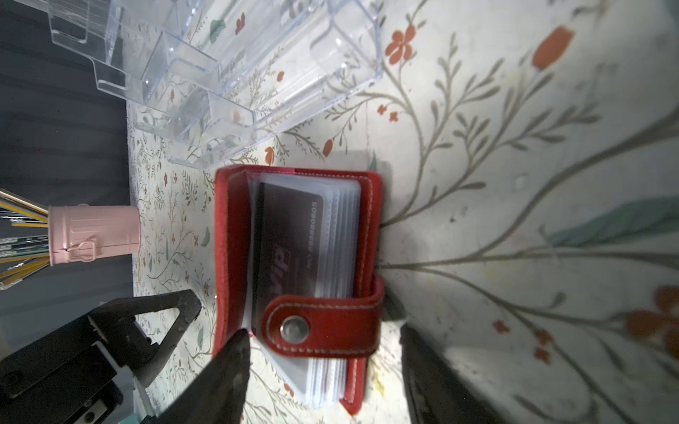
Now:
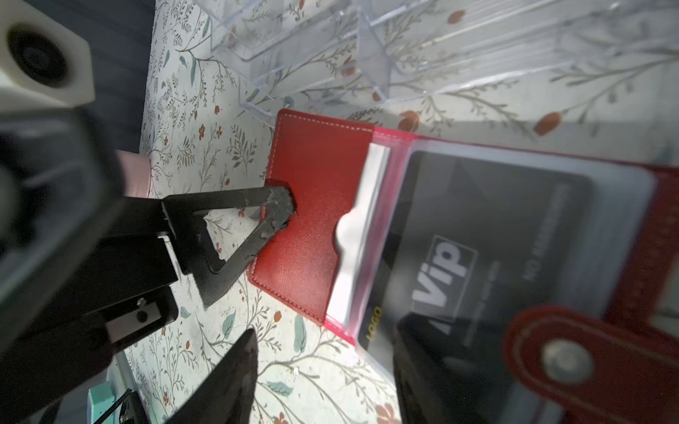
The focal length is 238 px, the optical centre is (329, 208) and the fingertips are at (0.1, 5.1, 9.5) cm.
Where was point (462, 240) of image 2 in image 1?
[284, 245]
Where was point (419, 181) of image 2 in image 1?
[264, 206]
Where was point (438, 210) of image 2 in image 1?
[273, 224]
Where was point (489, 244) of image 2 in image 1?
[293, 246]
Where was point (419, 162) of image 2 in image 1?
[263, 192]
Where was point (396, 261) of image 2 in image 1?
[260, 267]
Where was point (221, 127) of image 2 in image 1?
[176, 173]
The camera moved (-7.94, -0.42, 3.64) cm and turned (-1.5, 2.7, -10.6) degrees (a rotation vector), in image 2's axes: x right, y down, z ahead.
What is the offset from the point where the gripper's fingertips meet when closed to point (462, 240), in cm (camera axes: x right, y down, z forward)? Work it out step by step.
In image 1: (284, 245)
Lens distortion: small
With the camera's turn undone = (284, 245) rotated by (1.5, -2.7, 10.6) degrees = (267, 229)
Disparity in x = 267 − 462 = -195 px
Pixels from centre = 267 − 329 = -62 px
Depth = (focal length × move right − pixels from centre × move ahead) ÷ disparity = (238 × (-7.94) − (-62) × 3.64) ÷ (-195) = (-1889.72 − (-225.68)) ÷ (-195) = -1664.04 ÷ (-195) = 8.5 cm
Right of the camera = (x − centre x) × depth ÷ focal length = (462 − 329) × 8.5 ÷ 238 = 4.8 cm
Down from the camera = (y − centre y) × depth ÷ focal length = (240 − 208) × 8.5 ÷ 238 = 1.1 cm
Offset = (right, down, depth) − fingertips = (4.8, 1.1, 8.5) − (0.1, 5.1, 9.5) = (4.7, -4.0, -1.0) cm
Between the fingers? no
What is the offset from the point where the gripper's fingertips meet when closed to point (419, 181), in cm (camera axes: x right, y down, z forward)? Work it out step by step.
In image 1: (264, 206)
Lens distortion: small
With the camera's turn undone = (264, 206) rotated by (1.5, -2.7, 10.6) degrees = (254, 187)
Disparity in x = 254 − 419 = -165 px
Pixels from centre = 254 − 329 = -75 px
Depth = (focal length × move right − pixels from centre × move ahead) ÷ disparity = (238 × (-7.94) − (-75) × 3.64) ÷ (-165) = (-1889.72 − (-273)) ÷ (-165) = -1616.72 ÷ (-165) = 9.8 cm
Right of the camera = (x − centre x) × depth ÷ focal length = (419 − 329) × 9.8 ÷ 238 = 3.7 cm
Down from the camera = (y − centre y) × depth ÷ focal length = (181 − 208) × 9.8 ÷ 238 = -1.1 cm
Offset = (right, down, depth) − fingertips = (3.7, -1.1, 9.8) − (0.1, 5.1, 9.5) = (3.6, -6.2, 0.3) cm
Between the fingers? no
